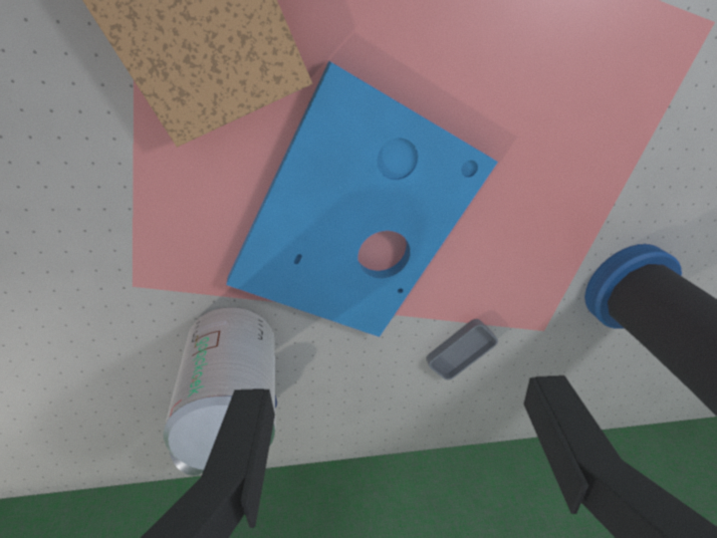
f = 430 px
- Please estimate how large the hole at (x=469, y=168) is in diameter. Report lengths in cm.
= 1.4
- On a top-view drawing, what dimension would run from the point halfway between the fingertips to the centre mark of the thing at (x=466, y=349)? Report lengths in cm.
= 23.6
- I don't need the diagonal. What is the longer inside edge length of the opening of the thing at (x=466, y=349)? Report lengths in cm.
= 6.5
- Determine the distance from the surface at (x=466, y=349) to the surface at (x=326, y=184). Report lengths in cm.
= 23.4
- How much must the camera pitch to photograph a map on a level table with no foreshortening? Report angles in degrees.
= 32
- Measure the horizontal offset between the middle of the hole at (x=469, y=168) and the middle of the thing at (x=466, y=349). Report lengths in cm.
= 19.3
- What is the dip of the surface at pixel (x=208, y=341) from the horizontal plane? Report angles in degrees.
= 90
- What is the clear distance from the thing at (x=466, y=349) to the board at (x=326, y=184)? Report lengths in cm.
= 6.8
